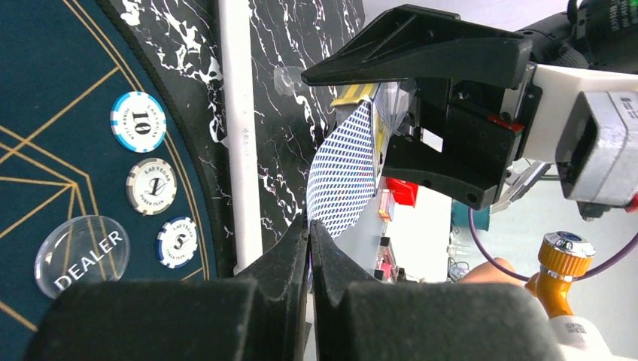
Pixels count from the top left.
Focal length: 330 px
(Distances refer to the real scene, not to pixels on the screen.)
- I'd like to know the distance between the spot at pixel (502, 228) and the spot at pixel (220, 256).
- Approximately 295.3cm
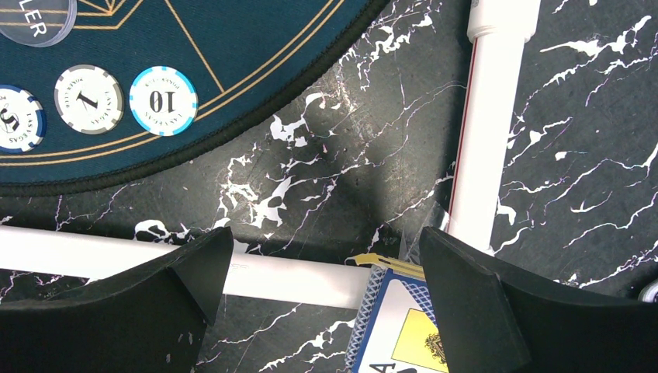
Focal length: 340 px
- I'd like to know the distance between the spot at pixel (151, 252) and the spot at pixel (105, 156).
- Approximately 6.7cm
